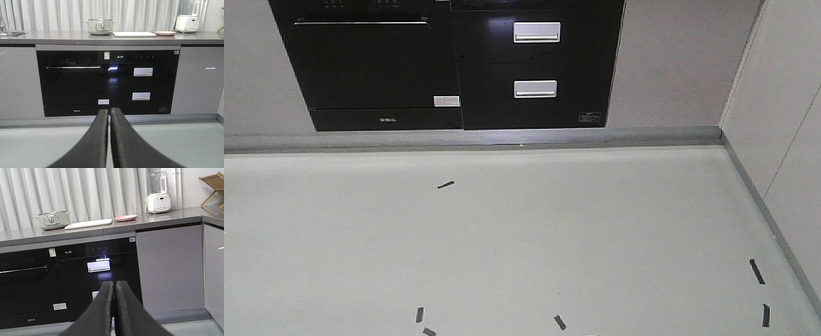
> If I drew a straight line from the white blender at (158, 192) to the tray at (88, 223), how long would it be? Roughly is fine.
0.7 m.
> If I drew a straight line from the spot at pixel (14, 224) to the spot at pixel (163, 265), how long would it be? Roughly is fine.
1.6 m.
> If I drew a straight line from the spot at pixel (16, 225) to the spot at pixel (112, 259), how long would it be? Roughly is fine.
1.2 m.
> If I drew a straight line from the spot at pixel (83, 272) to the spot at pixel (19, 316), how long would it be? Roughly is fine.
0.6 m.
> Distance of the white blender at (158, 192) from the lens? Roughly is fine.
1.9 m.
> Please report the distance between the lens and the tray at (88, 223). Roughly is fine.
1.7 m.
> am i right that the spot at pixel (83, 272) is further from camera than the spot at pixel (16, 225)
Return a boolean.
False
